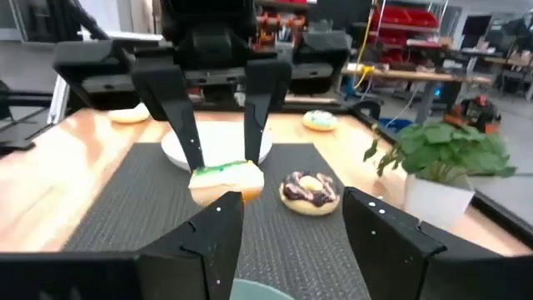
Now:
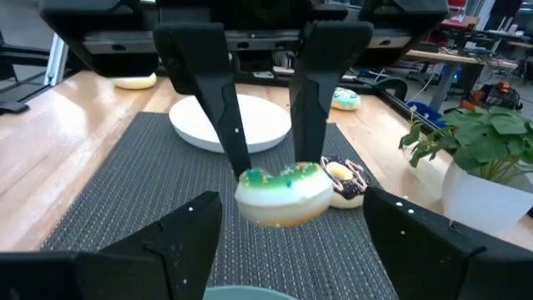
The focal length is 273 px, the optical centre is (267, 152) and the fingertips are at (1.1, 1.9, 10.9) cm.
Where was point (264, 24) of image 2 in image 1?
[216, 65]
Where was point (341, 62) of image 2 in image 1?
[270, 90]
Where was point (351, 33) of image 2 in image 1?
[274, 68]
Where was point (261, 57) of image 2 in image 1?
[222, 90]
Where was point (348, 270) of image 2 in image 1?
[317, 265]
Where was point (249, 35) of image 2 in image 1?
[205, 73]
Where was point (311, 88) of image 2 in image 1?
[249, 109]
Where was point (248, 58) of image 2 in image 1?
[211, 91]
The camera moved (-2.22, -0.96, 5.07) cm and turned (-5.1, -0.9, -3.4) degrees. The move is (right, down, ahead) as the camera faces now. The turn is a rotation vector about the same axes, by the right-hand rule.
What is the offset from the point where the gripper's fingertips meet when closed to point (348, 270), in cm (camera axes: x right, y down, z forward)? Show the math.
Same point in image 1: (317, 265)
Lens distortion: small
Without the rotation = (317, 265) rotated by (5.1, 0.9, 3.4) degrees = (314, 241)
Shift in x = 314 - 348 = -34 px
Pixels from centre = 314 - 267 = 47 px
Depth = (focal length * move right - pixels from centre * move ahead) / shift = (273 * (-2.22) - 47 * 5.07) / (-34) = (-606.06 - 238.29) / (-34) = -844.35 / (-34) = 24.8 cm
Right of the camera = (x - centre x) * depth / focal length = (348 - 267) * 24.8 / 273 = 7.4 cm
Down from the camera = (y - centre y) * depth / focal length = (270 - 152) * 24.8 / 273 = 10.7 cm
Offset = (right, down, depth) - fingertips = (7.4, 10.7, 24.8) - (1.1, 1.9, 10.9) = (6.3, 8.8, 13.9) cm
Between the fingers? no
